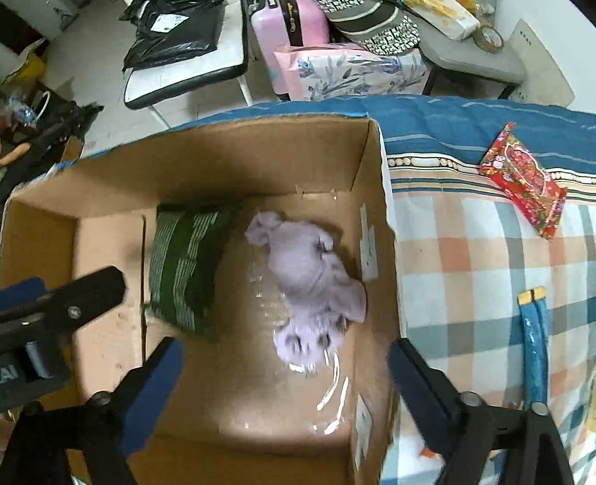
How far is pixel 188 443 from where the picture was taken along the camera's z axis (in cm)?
19.9

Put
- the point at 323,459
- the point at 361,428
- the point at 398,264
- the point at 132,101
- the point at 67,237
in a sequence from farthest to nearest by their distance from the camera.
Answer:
1. the point at 132,101
2. the point at 67,237
3. the point at 323,459
4. the point at 361,428
5. the point at 398,264

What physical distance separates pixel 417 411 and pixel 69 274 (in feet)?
1.167

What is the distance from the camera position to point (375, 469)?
10.8cm

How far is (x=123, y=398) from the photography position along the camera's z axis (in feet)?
0.200

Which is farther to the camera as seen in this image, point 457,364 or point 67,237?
point 67,237

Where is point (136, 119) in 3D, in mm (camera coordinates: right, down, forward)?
(-841, -671, 1182)

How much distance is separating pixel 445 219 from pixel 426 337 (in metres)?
0.103

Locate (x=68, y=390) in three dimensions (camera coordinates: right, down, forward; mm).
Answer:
(-271, 170, 206)

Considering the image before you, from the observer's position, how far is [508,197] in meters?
0.217

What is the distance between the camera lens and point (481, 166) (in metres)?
0.222

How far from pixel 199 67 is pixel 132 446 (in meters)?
0.877

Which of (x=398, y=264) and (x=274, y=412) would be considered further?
(x=274, y=412)

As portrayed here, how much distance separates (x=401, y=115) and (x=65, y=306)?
29.7cm

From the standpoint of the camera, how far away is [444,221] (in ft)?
0.719

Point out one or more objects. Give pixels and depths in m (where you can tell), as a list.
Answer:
- lilac plush toy (309, 283): 0.182 m
- green striped pillow (188, 269): 0.190 m
- open cardboard box (332, 156): 0.175 m
- plaid cloth (489, 274): 0.206 m
- red snack packet (525, 179)
- blue strap (534, 346)

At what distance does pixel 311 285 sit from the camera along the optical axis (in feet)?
0.595

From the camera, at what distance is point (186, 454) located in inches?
7.08
